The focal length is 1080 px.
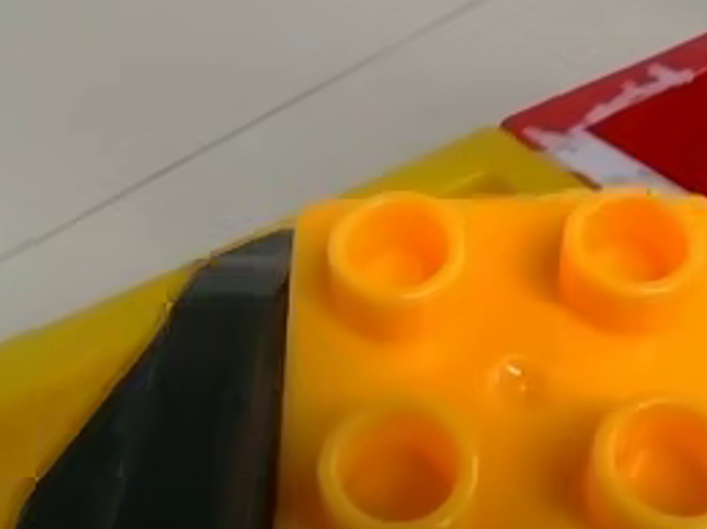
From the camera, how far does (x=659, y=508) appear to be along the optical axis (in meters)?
0.068

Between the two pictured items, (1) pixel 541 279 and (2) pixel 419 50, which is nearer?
(1) pixel 541 279

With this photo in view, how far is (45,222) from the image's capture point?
11.23 inches

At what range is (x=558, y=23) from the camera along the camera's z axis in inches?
14.62

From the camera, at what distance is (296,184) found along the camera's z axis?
29.9 cm

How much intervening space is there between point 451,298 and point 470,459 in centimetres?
1.5

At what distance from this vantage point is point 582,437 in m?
0.071

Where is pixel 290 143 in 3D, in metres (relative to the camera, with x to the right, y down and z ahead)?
(-0.018, -0.036, 0.314)

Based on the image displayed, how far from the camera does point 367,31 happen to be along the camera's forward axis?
0.364 meters

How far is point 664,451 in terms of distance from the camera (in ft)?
0.223

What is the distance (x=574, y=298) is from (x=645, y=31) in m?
0.316

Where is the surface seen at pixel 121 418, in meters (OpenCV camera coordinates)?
(-0.014, 0.010, 0.069)

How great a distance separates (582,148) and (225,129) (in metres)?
0.158

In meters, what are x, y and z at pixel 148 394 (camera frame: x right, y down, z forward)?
(-0.013, 0.008, 0.071)

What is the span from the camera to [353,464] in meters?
0.069

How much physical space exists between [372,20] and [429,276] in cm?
30.3

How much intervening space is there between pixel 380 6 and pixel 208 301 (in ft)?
1.027

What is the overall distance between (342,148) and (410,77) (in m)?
0.046

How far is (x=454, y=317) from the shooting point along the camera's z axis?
7.8 cm
